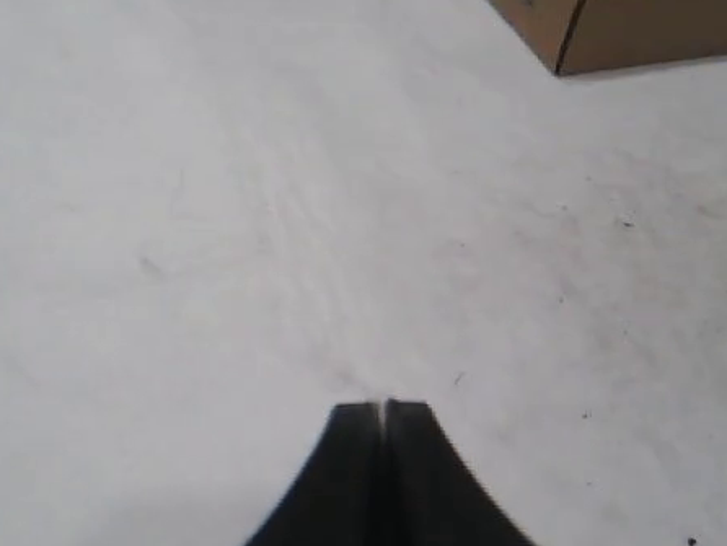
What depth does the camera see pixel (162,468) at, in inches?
about 10.1 inches
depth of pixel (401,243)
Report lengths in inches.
about 13.2 inches
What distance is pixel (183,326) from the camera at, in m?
about 0.294 meters
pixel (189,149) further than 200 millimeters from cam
yes
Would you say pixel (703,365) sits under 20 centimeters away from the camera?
no
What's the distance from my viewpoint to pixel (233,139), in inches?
about 14.5 inches
